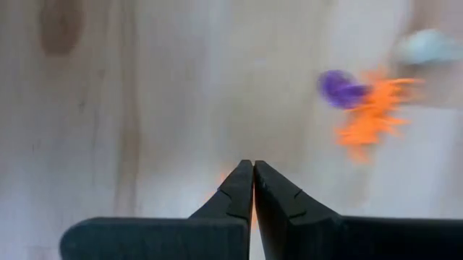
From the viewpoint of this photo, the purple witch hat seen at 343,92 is 12 cm away.
